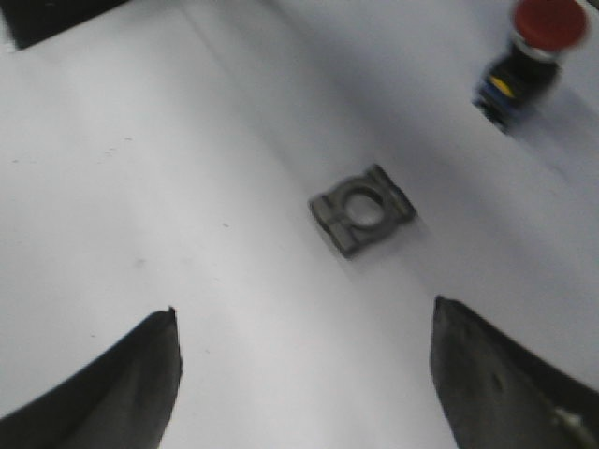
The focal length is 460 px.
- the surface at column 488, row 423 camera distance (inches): 3
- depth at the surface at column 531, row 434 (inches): 3
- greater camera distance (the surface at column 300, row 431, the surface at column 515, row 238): surface at column 515, row 238
